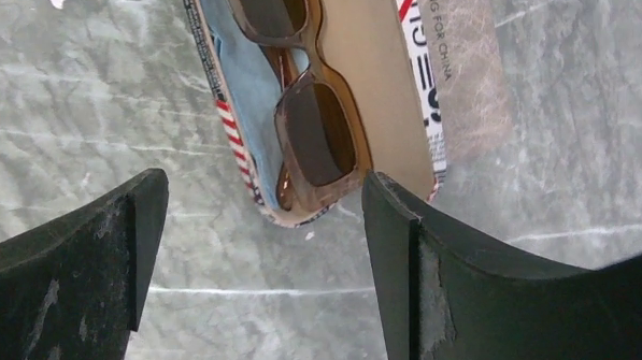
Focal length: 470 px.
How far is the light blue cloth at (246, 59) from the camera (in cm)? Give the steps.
Actual span ≈ 2.0 cm
Opposite edges: (222, 67), (262, 54)
Span in the image = √((262 - 222)² + (67 - 54)²) = 42 px
Distance from the camera = focal length × actual span / span in the image = 470 × 2.0 / 42 = 22.4 cm
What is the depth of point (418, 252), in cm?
8.9
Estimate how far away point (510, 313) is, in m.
0.06
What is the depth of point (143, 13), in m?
0.23
